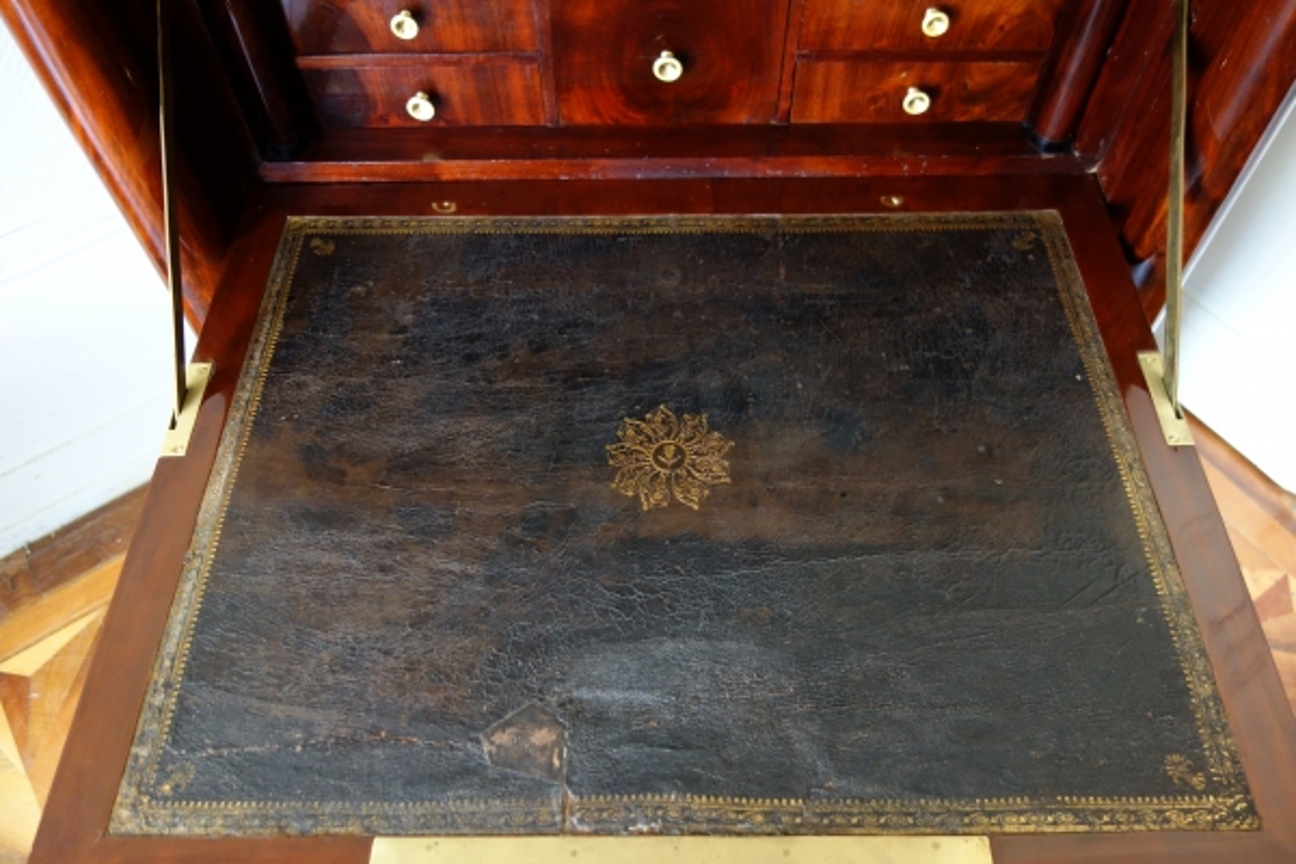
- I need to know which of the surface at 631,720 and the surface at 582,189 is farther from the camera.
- Probably the surface at 582,189.
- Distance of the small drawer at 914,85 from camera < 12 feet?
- yes
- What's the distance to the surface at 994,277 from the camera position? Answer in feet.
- Around 4.9 feet.
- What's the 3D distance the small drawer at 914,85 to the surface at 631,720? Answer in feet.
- Just about 2.3 feet.
